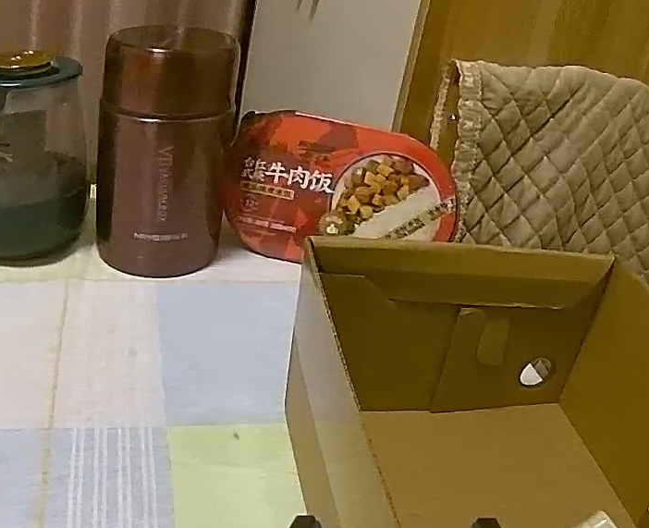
Question: Camera-to-spot at [363, 15] range? Answer in centimetres. Number only.
Answer: 80.5

Question: Tell me which of the spot at [495, 379] and the spot at [328, 49] sits nearer to the lens.
Answer: spot at [495, 379]

Question: What's the distance between the spot at [495, 379] and the spot at [557, 177]? Answer in centimetres. Number only.
Answer: 33.6

